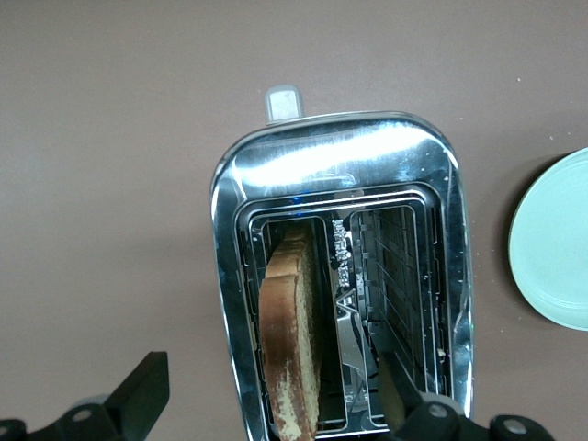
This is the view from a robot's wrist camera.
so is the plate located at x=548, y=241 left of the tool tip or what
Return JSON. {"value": false}
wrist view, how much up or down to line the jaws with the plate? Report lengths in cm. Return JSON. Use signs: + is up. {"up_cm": 2.5}
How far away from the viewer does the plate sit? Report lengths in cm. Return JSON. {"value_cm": 38.3}
